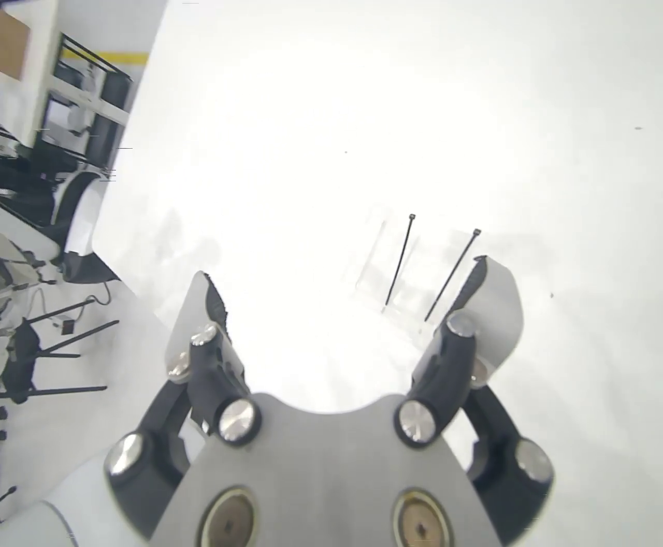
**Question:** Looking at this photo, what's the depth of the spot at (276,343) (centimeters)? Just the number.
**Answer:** 30.2

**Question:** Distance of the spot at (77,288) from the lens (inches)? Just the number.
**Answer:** 85.2

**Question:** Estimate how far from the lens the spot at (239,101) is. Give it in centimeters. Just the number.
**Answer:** 36.2

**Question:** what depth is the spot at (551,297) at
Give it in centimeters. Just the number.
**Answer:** 19.3

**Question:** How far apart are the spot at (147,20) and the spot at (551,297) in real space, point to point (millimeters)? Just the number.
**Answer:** 2840

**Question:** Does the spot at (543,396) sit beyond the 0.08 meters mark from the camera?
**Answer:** yep

